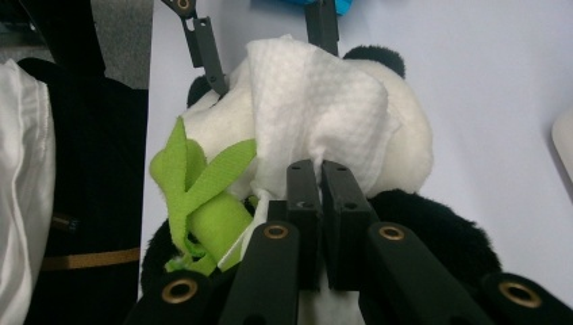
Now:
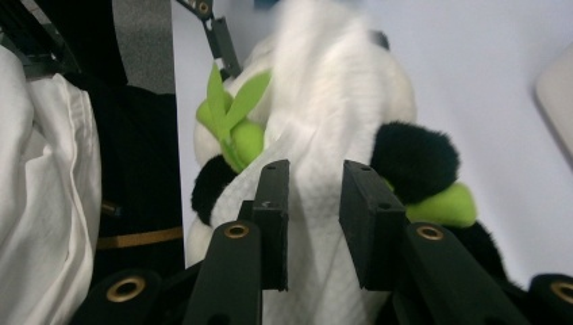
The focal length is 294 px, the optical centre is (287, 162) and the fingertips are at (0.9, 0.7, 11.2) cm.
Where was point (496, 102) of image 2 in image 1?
[509, 142]
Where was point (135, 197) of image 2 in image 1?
[95, 209]
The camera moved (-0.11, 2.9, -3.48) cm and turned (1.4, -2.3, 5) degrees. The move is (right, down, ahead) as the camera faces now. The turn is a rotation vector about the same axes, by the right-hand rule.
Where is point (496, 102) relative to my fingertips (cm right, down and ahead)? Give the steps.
In image 1: (509, 142)
Lens distortion: small
Without the rotation = (509, 142) rotated by (-1.4, 2.3, -5) degrees = (525, 128)
Disparity in x = 525 − 496 = 29 px
Pixels from centre = 525 − 287 = 238 px
Depth = (focal length × move right − pixels from centre × move ahead) / disparity = (294 × (-0.11) − 238 × (-3.48)) / 29 = (-32.34 − (-828.24)) / 29 = 795.9 / 29 = 27.4 cm
Right of the camera ≈ 19.7 cm
Down from the camera ≈ -5.6 cm
Offset = (right, down, depth) − fingertips = (19.7, -5.6, 27.4) − (0.9, 0.7, 11.2) = (18.8, -6.3, 16.2) cm
Between the fingers? no
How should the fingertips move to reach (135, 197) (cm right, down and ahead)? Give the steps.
In image 1: (95, 209)
Lens distortion: small
Without the rotation = (95, 209) rotated by (-1.4, 2.3, -5) degrees = (116, 231)
Disparity in y = 231 − 197 = 34 px
Pixels from centre = 231 − 162 = 69 px
Depth = (focal length × move down − pixels from centre × move ahead) / disparity = (294 × 2.9 − 69 × (-3.48)) / 34 = (852.6 − (-240.12)) / 34 = 1092.72 / 34 = 32.1 cm
Right of the camera = (x − centre x) × depth / focal length = (135 − 287) × 32.1 / 294 = -16.6 cm
Down from the camera = (y − centre y) × depth / focal length = (197 − 162) × 32.1 / 294 = 3.8 cm
Offset = (right, down, depth) − fingertips = (-16.6, 3.8, 32.1) − (0.9, 0.7, 11.2) = (-17.5, 3.1, 20.9) cm
Between the fingers? no
